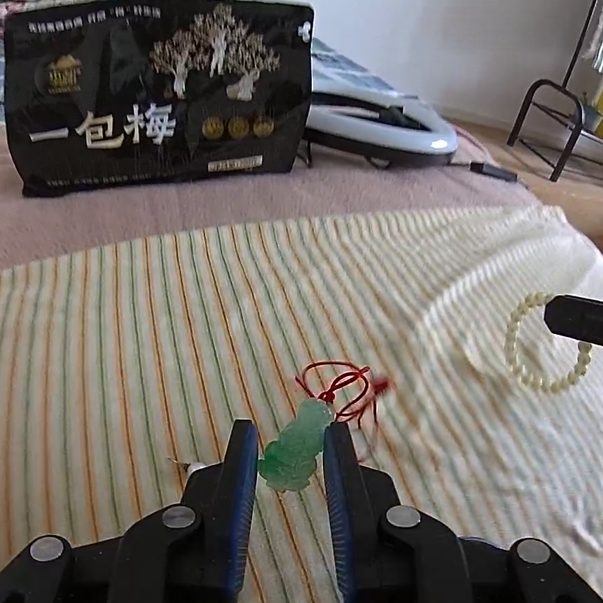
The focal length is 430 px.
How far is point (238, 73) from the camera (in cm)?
28.5
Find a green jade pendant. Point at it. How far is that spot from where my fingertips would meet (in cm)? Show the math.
Where the fingertips would meet: at (286, 437), depth ≈ 13.1 cm
Green jade pendant: at (287, 463), depth ≈ 11.6 cm
Forward = object depth - fingertip depth = 11.6 - 13.1 = -1.5 cm
Right of the fingertips ≈ 0.0 cm
Down from the fingertips ≈ 0.4 cm
Total distance = √(forward² + right² + down²) = √((-1.5)² + 0.0² + 0.4²) = 1.6 cm
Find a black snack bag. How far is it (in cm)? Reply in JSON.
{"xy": [143, 89], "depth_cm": 26.7}
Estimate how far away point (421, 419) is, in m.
0.203
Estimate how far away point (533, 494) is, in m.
0.180
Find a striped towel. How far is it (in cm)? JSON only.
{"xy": [81, 371], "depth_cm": 18.9}
